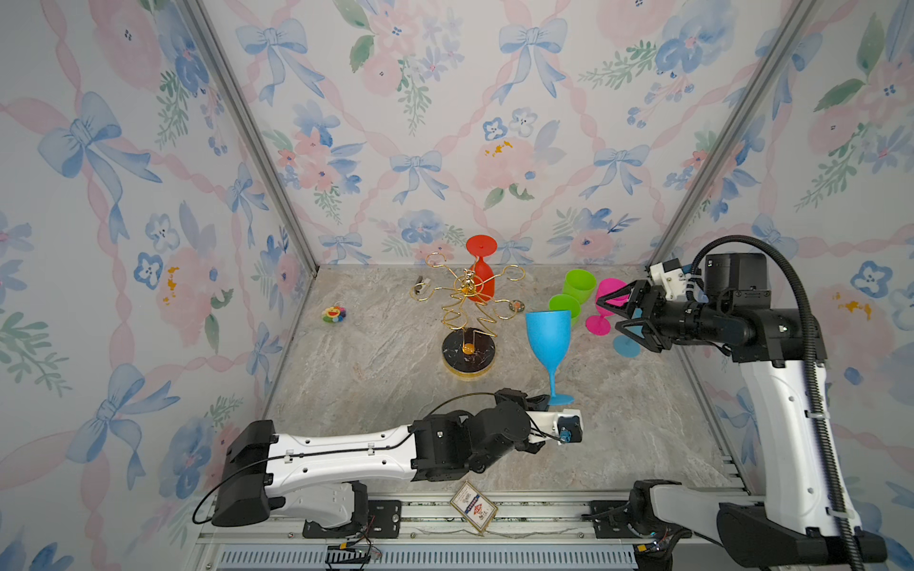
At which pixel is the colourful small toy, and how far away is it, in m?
(335, 314), 1.085 m
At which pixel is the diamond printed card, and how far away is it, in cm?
(468, 500), 76.7 cm
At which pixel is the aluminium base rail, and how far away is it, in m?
(601, 526), 0.746 m
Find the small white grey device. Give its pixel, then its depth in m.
(421, 281), 1.167 m
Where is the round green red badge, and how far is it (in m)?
(518, 307), 1.122 m
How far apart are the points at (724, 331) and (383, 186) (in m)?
0.891
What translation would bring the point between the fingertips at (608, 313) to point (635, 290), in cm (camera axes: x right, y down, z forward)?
0.8, -3.9, -8.5
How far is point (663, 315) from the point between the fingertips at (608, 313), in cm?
11.1
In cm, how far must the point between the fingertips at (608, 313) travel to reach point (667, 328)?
11.6
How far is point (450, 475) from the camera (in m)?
0.471
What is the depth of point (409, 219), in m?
1.122
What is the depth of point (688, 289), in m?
0.578
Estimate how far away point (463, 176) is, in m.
1.014
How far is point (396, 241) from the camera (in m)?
1.196
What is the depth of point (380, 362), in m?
1.003
